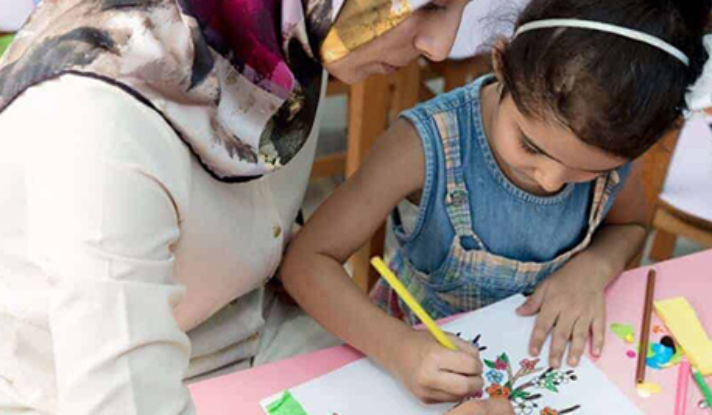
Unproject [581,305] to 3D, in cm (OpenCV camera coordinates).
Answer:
(25, 11, 105)

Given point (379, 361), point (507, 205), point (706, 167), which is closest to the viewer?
point (379, 361)

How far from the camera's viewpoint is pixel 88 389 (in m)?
0.76

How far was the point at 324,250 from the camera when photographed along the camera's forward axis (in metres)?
1.16

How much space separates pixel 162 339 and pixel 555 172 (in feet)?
1.69

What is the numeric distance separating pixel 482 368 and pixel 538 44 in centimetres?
37

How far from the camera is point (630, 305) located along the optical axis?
1110mm

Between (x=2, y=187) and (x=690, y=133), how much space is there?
145 centimetres

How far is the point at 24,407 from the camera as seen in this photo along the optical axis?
3.49ft

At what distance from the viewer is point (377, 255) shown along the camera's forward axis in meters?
1.66

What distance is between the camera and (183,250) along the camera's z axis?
98cm

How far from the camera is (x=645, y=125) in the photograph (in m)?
1.03

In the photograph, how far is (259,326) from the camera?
1218 millimetres

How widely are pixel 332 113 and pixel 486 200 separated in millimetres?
1537

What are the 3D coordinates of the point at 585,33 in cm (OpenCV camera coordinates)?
(25, -19, 101)

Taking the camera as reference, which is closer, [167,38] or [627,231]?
[167,38]

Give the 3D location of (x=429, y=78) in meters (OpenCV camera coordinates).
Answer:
(0.19, -0.34, 2.43)

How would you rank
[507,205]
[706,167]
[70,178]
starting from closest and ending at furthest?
1. [70,178]
2. [507,205]
3. [706,167]

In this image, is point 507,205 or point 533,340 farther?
point 507,205

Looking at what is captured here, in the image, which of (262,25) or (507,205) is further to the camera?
(507,205)

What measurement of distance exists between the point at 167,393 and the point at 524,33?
0.58 m

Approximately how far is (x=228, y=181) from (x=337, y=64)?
18 centimetres

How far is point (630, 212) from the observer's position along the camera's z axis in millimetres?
1310
